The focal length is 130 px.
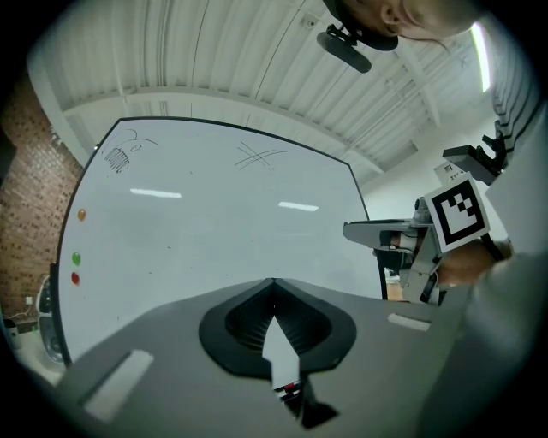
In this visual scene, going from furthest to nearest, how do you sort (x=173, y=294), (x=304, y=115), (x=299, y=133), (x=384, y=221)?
(x=299, y=133) → (x=304, y=115) → (x=173, y=294) → (x=384, y=221)

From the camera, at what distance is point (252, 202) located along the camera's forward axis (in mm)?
359

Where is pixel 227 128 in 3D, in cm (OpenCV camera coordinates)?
(-17.8, -34.2, 42.0)

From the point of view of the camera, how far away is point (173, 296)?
208mm

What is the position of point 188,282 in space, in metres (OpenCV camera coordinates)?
(-0.183, 0.139, 0.232)

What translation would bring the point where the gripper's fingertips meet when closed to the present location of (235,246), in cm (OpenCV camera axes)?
(-10.2, 1.6, 19.0)

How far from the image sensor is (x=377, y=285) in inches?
18.14

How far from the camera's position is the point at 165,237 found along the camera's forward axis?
24.1 cm

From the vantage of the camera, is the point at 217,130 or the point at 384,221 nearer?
the point at 384,221

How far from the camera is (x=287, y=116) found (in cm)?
134.0

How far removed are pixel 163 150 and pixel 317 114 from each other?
1.95 metres

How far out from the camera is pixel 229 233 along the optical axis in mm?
304

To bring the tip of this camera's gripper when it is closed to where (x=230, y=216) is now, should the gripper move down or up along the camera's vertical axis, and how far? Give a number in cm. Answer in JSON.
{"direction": "up", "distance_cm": 5.7}

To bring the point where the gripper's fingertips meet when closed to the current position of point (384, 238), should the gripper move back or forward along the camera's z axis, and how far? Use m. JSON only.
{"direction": "forward", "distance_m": 0.021}

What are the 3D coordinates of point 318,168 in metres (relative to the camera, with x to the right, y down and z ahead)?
(0.199, -0.223, 0.546)

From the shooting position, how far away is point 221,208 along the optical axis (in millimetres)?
318

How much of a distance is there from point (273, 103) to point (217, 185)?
1.64 meters

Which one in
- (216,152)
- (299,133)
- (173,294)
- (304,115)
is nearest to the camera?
(173,294)

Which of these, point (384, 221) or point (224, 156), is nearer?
point (384, 221)

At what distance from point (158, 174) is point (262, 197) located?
304mm

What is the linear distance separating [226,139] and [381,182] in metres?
3.77

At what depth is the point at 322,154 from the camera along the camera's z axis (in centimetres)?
61.3

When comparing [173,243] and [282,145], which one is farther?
[282,145]

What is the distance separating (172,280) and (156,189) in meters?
0.23

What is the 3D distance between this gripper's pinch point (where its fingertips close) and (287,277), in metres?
0.24

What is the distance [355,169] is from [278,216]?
326.4 centimetres

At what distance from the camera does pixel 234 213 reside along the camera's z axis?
1.074 feet
